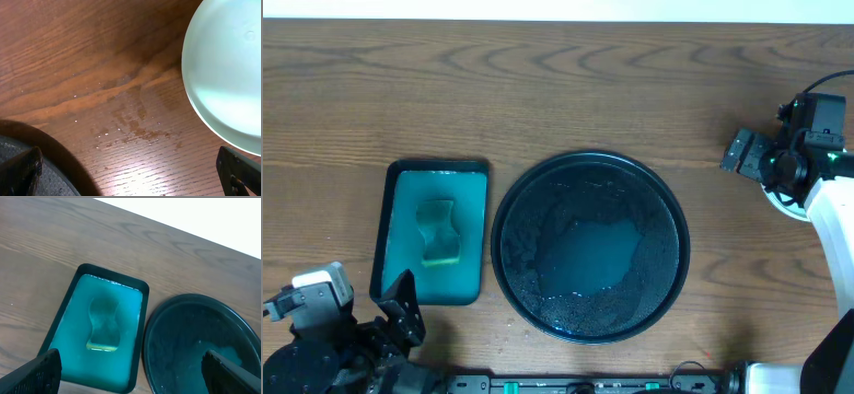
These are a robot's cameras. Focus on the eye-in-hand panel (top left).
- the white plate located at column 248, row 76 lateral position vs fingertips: 13 centimeters right
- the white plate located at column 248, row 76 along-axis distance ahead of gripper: 11 centimeters
